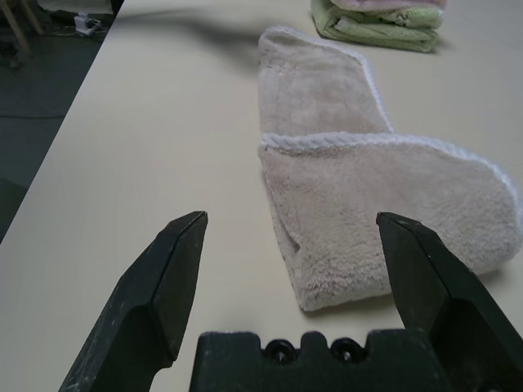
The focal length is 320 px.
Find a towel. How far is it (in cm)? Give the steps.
Location: (398, 28)
Opposite edges: (315, 22), (432, 30)
Size in the image = sqrt((432 - 315)^2 + (30 - 22)^2) = 117 px
Real size ≈ 15.7 cm
Depth = focal length * real size / size in the image = 320 * 15.7 / 117 = 42.9 cm
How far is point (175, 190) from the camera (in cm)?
22.4
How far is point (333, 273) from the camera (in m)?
0.170
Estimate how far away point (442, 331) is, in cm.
8.1
